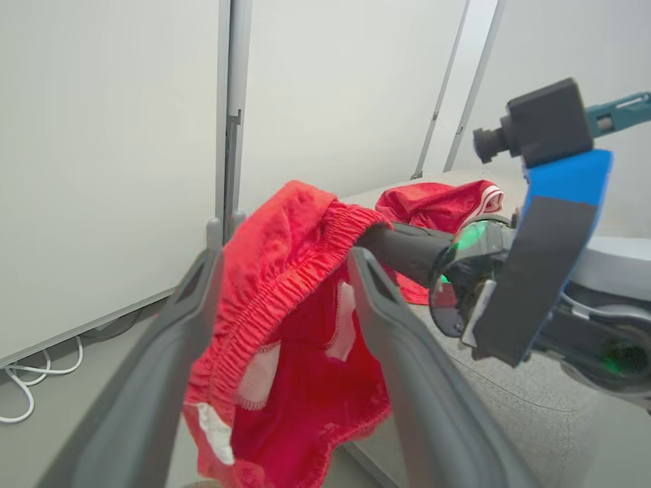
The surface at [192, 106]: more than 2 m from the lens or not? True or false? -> False.
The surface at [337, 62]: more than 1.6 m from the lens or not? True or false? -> False.
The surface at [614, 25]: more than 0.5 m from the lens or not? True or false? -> True.
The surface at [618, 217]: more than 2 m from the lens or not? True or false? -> False.
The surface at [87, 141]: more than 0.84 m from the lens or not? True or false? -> False.
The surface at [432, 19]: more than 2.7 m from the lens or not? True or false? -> False.
